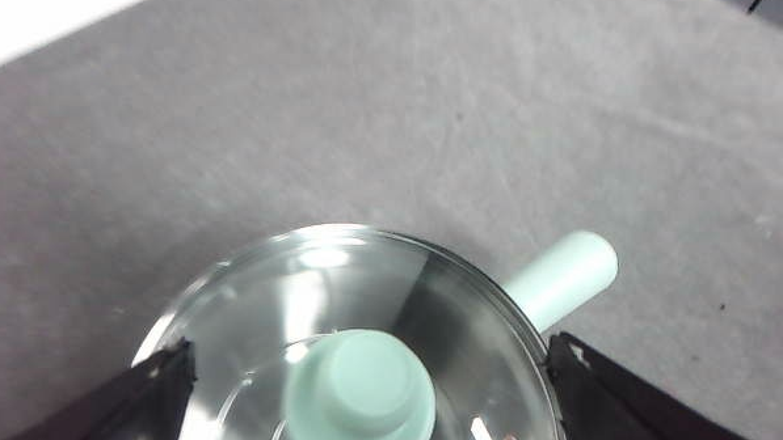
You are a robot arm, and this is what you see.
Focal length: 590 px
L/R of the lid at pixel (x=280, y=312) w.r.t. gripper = left
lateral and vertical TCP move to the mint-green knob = 0.2 inches left, 1.6 inches down
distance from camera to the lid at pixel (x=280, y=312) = 9.7 inches
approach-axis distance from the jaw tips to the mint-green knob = 1.6 inches
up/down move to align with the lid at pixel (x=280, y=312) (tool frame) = 2.1 inches down
